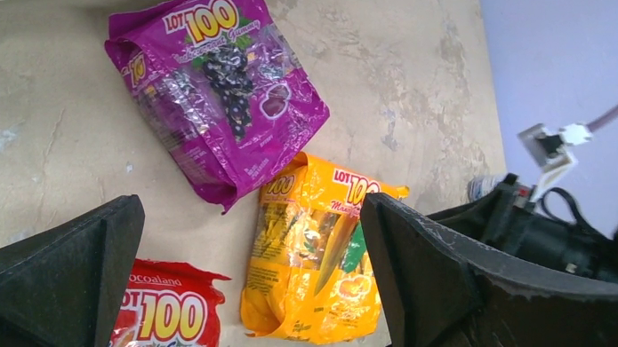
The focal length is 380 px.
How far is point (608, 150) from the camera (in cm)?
62.8
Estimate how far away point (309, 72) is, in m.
0.438
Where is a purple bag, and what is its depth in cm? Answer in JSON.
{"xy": [235, 111], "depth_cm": 31.4}
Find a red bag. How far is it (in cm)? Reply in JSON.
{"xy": [166, 318], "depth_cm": 22.8}
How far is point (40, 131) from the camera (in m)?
0.269
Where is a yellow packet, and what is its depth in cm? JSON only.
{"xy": [310, 300], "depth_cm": 32.6}
